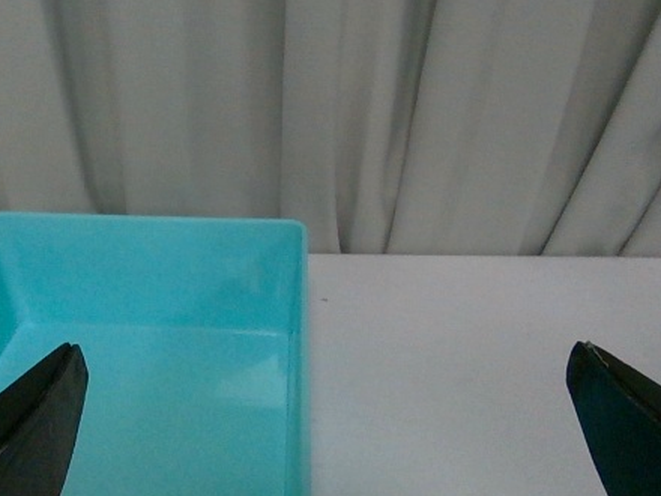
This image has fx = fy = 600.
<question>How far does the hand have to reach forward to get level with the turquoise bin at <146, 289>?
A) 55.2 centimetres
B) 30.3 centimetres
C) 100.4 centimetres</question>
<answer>B</answer>
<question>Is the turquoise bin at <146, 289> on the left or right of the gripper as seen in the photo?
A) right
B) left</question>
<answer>B</answer>
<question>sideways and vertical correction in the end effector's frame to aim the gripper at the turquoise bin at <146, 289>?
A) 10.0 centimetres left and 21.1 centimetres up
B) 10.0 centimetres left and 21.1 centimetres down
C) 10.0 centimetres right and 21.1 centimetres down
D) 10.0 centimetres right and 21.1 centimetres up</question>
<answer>B</answer>
